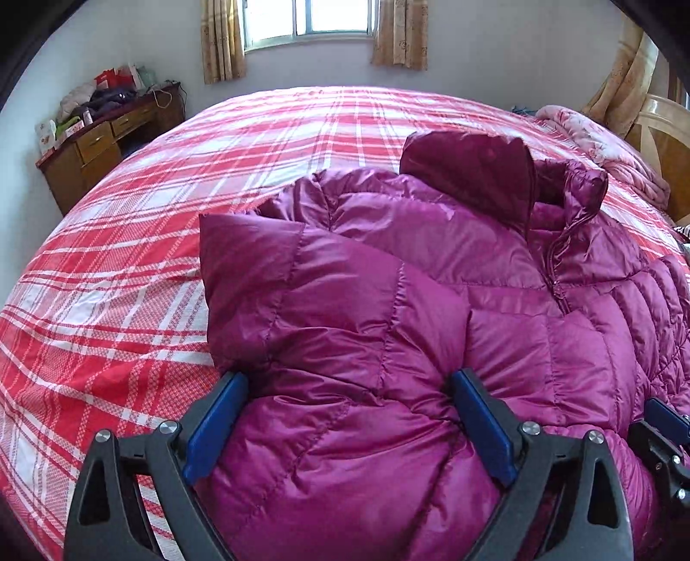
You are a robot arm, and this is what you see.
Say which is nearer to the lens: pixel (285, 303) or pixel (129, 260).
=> Pixel (285, 303)
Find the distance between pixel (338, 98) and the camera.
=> 0.600 m
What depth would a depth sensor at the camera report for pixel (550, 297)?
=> 0.138 m
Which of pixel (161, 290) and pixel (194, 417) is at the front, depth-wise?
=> Pixel (194, 417)
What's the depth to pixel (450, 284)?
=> 0.134 m
